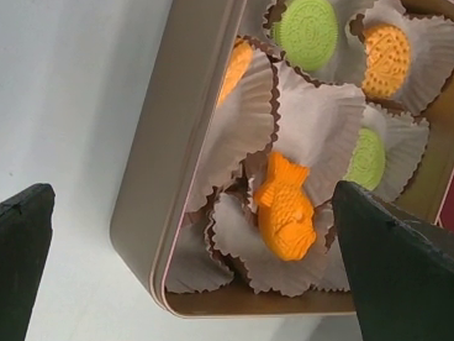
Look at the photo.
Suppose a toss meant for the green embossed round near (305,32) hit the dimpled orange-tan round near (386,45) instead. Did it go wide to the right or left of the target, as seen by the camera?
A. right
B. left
A
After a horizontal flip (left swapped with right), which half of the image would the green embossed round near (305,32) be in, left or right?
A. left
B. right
A
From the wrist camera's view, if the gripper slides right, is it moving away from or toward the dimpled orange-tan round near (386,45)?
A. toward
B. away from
A
